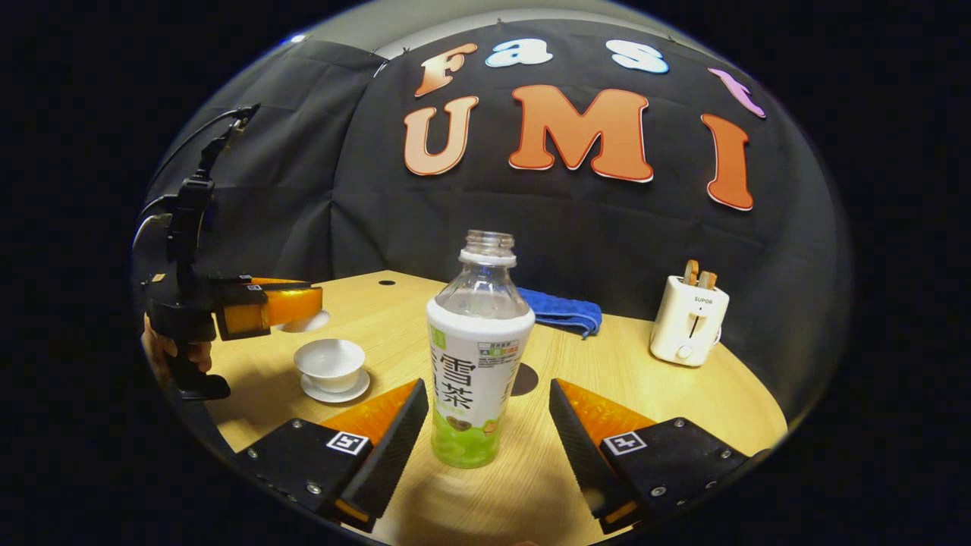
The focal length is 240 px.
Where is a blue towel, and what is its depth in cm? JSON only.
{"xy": [561, 312], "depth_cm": 49.3}
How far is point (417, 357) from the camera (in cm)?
33.0
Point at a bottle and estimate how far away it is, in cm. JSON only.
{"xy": [480, 313], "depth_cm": 11.3}
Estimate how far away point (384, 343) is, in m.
0.354
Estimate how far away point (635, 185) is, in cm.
42.0
